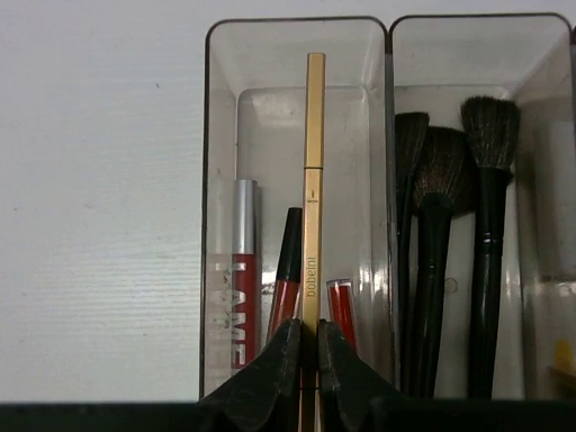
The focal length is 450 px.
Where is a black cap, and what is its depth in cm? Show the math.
Pixel: (291, 248)
Opposite edges: (287, 280), (294, 207)
Apparent size = √((294 - 287)² + (280 - 207)²) = 73 px
Physical size ≈ 3.9 cm
Distance from the camera = focal length × physical size / apparent size = 450 × 3.9 / 73 = 24.0 cm
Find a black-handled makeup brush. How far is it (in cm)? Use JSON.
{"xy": [491, 120], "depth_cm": 22.8}
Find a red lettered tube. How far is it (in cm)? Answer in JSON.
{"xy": [243, 315], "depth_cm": 22.4}
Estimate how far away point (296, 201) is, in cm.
24.3
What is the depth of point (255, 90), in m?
0.248
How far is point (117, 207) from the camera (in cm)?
24.5
